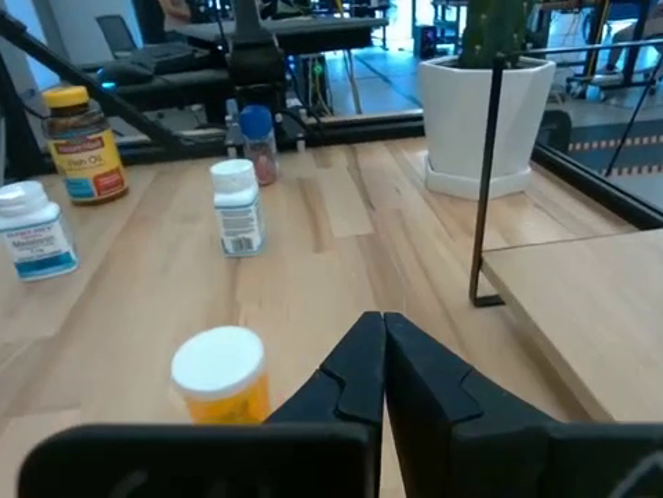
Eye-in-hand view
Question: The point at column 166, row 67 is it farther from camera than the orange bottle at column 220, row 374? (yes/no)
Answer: yes

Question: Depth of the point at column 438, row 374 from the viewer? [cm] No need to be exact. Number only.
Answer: 7

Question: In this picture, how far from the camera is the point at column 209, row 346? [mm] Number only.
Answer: 225

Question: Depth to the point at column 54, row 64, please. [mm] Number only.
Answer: 632

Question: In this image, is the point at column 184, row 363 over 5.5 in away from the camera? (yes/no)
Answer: yes

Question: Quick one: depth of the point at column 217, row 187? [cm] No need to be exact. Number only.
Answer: 40

